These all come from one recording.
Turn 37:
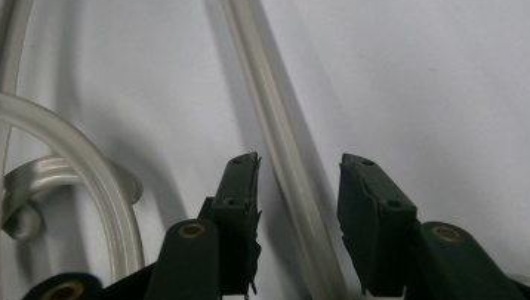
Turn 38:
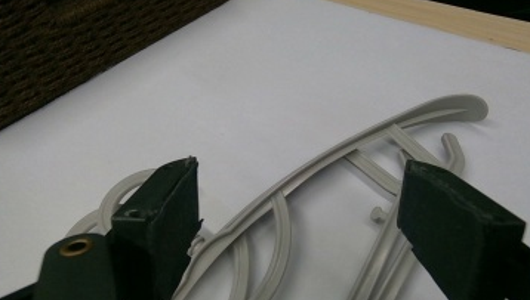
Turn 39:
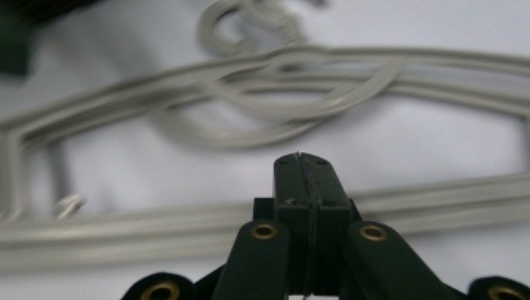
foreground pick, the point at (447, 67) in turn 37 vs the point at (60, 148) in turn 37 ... the point at (60, 148) in turn 37
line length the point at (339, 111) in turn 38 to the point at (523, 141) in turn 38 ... 14 centimetres
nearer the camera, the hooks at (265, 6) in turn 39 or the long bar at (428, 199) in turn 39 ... the long bar
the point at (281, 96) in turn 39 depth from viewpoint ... 20 centimetres
